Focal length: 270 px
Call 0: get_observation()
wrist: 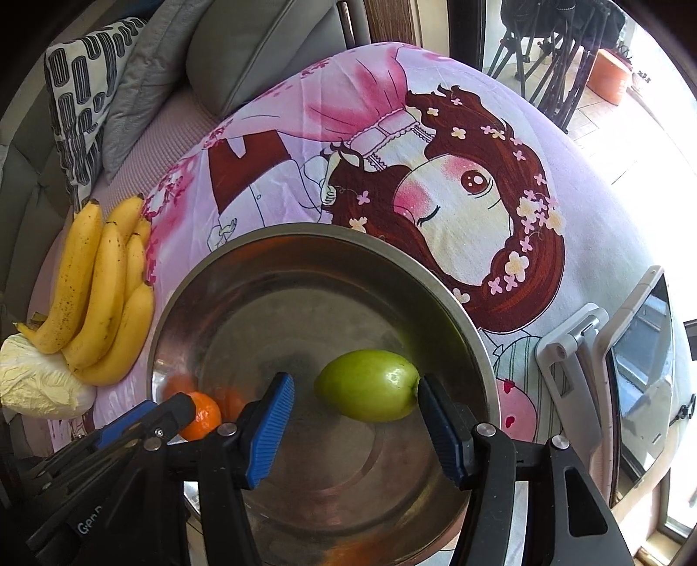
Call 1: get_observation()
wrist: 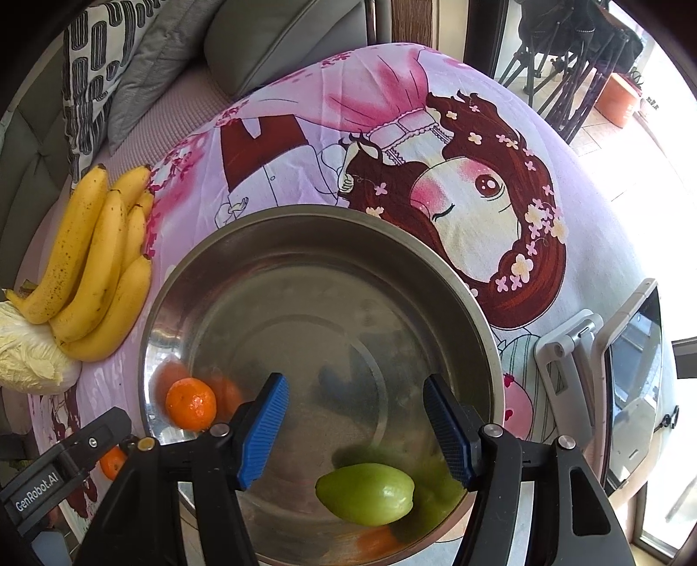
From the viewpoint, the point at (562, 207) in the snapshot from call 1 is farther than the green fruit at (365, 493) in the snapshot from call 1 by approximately 3 cm.
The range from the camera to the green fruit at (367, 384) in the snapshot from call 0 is 11 cm.
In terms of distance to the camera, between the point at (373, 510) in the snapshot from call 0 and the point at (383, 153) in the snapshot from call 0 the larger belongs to the point at (383, 153) in the snapshot from call 0.
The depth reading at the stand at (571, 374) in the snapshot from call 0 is 12 cm.
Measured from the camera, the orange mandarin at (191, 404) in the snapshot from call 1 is 14 cm away.
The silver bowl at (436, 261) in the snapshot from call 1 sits 13 cm from the camera.
